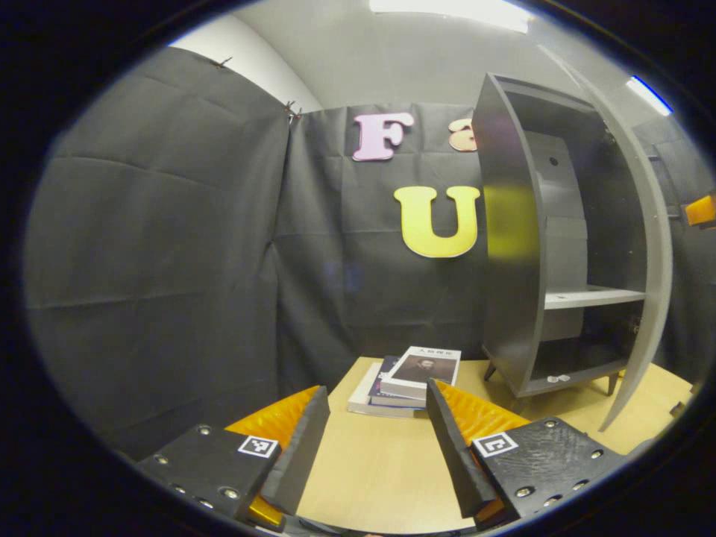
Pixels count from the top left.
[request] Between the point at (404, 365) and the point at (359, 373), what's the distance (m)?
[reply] 0.068m
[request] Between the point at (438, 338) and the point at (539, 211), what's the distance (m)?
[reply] 0.184m
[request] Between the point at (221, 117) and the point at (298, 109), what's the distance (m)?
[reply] 0.156m
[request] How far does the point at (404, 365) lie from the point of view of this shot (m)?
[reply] 0.157m
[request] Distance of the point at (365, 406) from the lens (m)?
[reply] 0.134m
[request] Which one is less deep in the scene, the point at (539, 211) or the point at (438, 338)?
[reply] The point at (539, 211)
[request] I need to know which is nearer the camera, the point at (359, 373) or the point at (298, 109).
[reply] The point at (359, 373)
